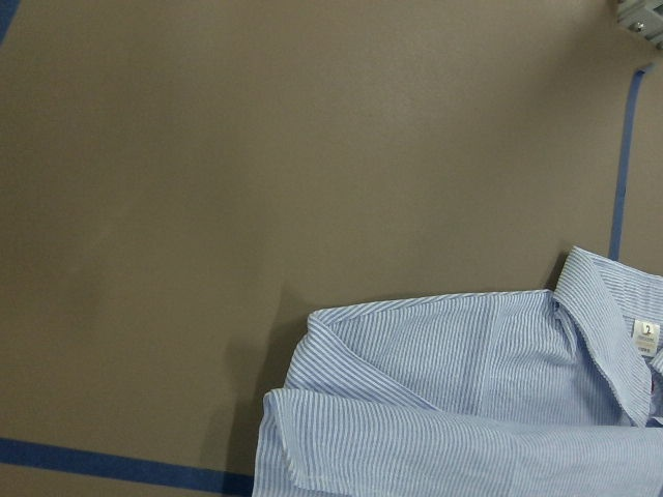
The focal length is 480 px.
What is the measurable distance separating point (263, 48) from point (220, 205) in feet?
0.303

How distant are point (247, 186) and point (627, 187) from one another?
287mm

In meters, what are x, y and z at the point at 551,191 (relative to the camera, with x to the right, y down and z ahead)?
(0.151, -0.042, 0.331)

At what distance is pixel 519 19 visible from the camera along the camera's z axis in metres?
0.339

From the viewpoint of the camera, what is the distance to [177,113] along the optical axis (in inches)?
9.56

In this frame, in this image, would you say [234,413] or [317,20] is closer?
[234,413]

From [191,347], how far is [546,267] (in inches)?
9.15

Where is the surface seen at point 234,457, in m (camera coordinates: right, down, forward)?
(-0.047, 0.100, 0.234)

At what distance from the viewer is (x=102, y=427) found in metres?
0.215

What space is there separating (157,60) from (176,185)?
2.54 inches

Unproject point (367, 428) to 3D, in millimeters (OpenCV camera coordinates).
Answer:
(17, 87, 237)

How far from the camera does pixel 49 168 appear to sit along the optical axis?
21.8cm

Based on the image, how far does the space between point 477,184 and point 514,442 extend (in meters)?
0.156

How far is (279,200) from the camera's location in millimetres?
257

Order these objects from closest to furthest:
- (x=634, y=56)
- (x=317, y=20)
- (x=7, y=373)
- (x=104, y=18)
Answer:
1. (x=7, y=373)
2. (x=104, y=18)
3. (x=317, y=20)
4. (x=634, y=56)

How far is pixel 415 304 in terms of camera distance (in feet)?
0.914

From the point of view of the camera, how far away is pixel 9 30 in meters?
0.218

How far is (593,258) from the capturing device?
0.331 m

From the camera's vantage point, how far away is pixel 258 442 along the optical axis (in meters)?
0.227

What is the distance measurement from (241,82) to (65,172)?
0.099 meters

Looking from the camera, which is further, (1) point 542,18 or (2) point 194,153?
(1) point 542,18

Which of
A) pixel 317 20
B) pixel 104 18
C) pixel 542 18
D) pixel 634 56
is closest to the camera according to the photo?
pixel 104 18

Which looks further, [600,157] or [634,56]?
[634,56]
